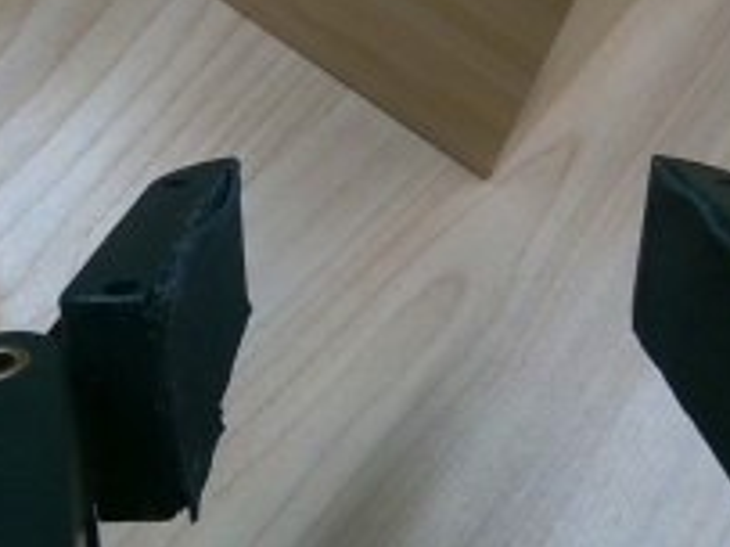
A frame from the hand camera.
Which is nearer to the camera, would you say: the spot at pixel (231, 8) or the spot at pixel (526, 397)? Answer in a sentence. Between the spot at pixel (231, 8) and the spot at pixel (526, 397), the lens is nearest to the spot at pixel (526, 397).
Is the distance from the camera to the spot at pixel (1, 127) smaller than the distance from the camera to the spot at pixel (181, 264)? no
i need the depth for the spot at pixel (573, 268)
(in cm) Answer in a sentence. By my estimate, the spot at pixel (573, 268) is 17.2 centimeters from the camera.
If I'm looking through this camera, how far away is the spot at pixel (30, 80), in cm? Answer in a sentence. The spot at pixel (30, 80) is at a depth of 17.5 centimeters.
In the actual world, the spot at pixel (1, 127) is how far from the spot at pixel (573, 268), in cm? Answer in a sentence. Between the spot at pixel (1, 127) and the spot at pixel (573, 268), the distance is 12.8 centimeters.
If I'm looking through this camera, how far away is the spot at pixel (52, 199), in cm? Answer in a sentence. The camera is separated from the spot at pixel (52, 199) by 16.4 centimeters.
